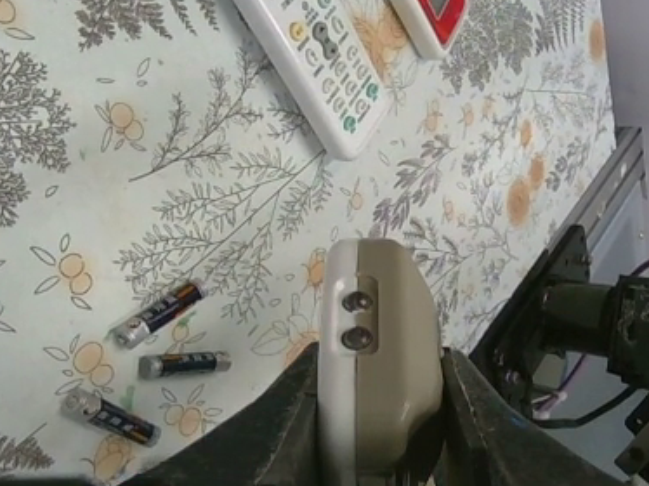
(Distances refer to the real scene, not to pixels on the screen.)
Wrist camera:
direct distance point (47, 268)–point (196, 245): 66 millimeters
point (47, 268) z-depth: 257 millimeters
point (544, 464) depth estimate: 78 millimeters
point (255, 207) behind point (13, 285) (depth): 82 millimeters
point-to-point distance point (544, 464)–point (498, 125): 453 millimeters
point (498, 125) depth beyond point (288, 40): 196 millimeters
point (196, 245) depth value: 305 millimeters
